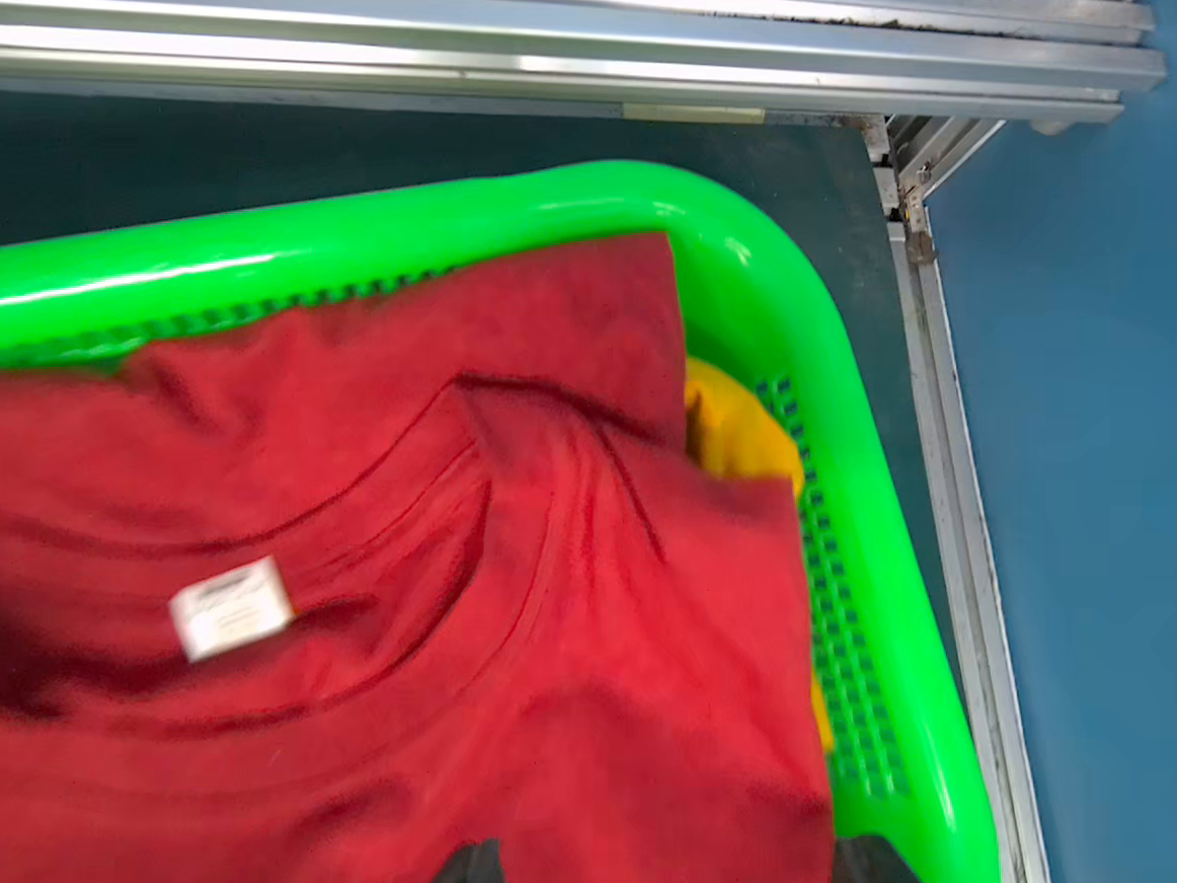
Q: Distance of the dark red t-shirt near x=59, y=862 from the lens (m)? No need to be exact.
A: 0.18m.
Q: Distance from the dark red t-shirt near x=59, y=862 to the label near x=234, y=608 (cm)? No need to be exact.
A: 7cm.
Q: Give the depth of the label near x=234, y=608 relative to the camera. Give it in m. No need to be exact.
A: 0.19m.
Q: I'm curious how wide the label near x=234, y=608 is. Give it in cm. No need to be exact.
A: 2cm.
